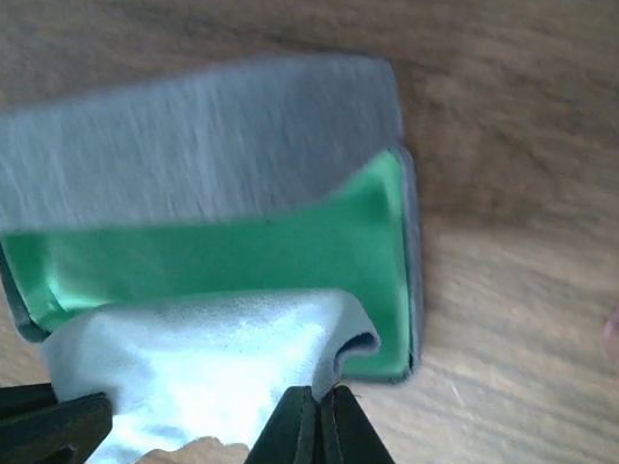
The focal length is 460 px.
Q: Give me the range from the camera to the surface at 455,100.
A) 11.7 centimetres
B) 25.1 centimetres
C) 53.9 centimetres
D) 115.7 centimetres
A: A
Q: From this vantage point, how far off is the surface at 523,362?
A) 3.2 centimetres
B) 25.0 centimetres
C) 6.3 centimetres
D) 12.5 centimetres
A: D
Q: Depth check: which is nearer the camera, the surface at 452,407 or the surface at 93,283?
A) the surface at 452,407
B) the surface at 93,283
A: A
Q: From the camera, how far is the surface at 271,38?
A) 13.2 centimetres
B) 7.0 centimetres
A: A
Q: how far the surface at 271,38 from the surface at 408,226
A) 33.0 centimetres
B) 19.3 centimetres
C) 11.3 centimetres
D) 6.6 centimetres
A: D
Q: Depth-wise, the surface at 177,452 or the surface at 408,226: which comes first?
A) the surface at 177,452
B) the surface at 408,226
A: B
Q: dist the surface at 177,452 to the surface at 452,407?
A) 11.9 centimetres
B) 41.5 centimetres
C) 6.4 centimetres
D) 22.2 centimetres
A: A
